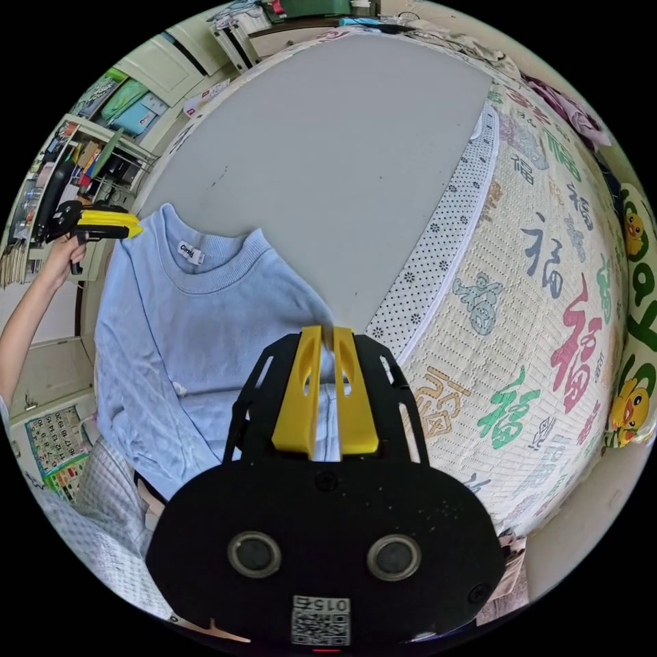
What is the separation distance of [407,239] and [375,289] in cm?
8.9

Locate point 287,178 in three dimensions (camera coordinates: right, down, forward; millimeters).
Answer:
(-72, -260, 254)

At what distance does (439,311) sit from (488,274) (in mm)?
114

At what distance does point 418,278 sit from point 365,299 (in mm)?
84

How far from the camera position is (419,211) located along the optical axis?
0.238 metres

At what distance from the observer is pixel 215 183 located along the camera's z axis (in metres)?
0.270

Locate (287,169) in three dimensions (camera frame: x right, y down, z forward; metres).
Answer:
(-0.073, -0.280, 0.251)

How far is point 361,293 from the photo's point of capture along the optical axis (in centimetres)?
26.6

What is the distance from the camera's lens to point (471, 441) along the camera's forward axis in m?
0.280

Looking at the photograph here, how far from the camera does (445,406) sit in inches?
11.08

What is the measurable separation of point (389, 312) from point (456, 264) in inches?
5.25

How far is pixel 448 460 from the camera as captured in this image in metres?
0.291

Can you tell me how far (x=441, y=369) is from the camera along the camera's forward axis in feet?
0.906

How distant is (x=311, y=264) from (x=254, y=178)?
0.204 m

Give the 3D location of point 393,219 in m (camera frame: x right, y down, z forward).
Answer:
(0.091, -0.170, 0.245)

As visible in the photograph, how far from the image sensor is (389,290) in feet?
0.858

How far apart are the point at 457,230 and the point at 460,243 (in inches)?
0.83

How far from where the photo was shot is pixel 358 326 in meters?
0.272
